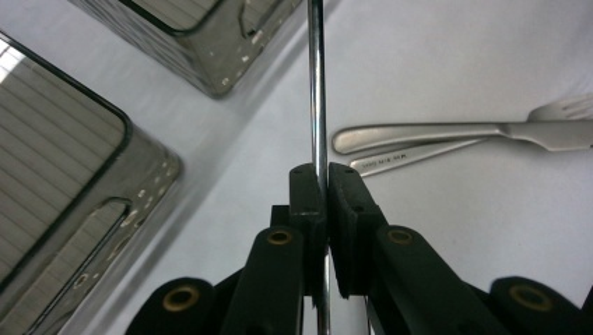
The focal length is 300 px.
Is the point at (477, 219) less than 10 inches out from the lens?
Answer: Yes.
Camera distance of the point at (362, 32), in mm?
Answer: 220 millimetres.
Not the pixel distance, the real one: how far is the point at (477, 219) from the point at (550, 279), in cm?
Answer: 5.8 centimetres.
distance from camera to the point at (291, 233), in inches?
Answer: 2.7 inches.
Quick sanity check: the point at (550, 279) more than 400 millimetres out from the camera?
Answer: No.
